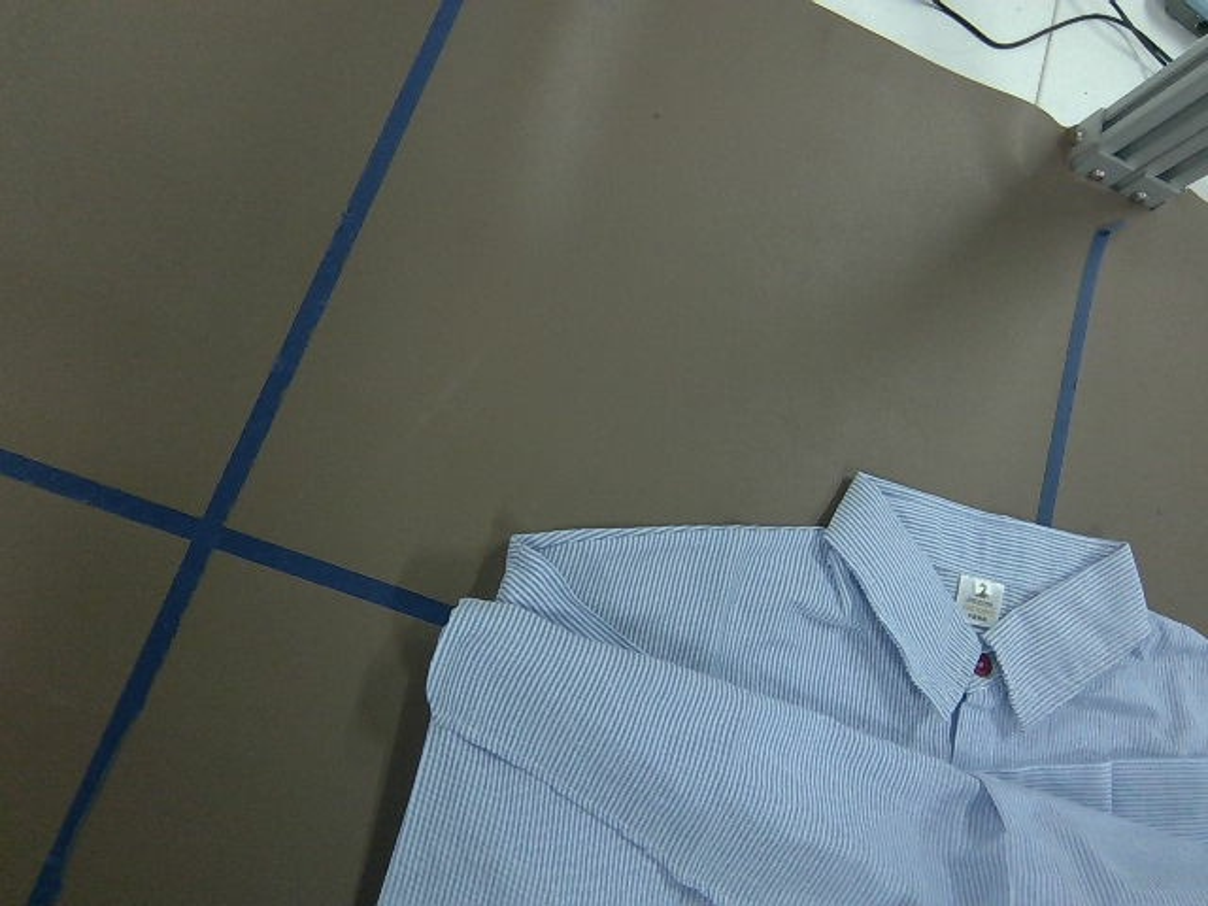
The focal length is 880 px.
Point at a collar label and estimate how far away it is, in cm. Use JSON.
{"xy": [978, 595], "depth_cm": 45.7}
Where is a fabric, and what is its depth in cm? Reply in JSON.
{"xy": [737, 712], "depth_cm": 41.1}
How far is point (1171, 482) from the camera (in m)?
0.507
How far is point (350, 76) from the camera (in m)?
0.431
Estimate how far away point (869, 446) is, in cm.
46.2
